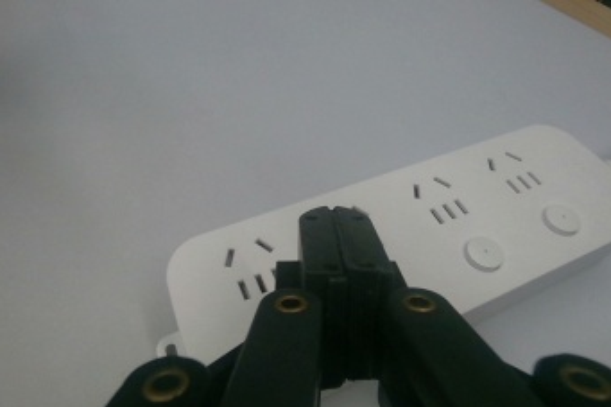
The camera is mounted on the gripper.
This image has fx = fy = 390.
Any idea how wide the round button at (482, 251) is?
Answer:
14 mm.
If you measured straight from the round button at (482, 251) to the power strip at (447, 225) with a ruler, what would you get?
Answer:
17 mm.
